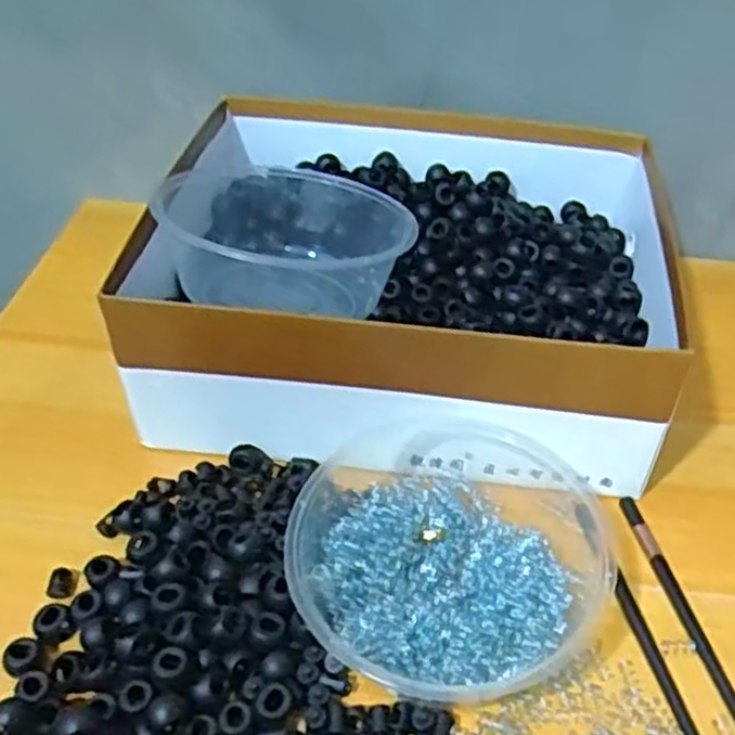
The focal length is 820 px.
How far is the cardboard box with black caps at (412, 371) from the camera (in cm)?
51.0
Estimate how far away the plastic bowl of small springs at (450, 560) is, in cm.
40.3
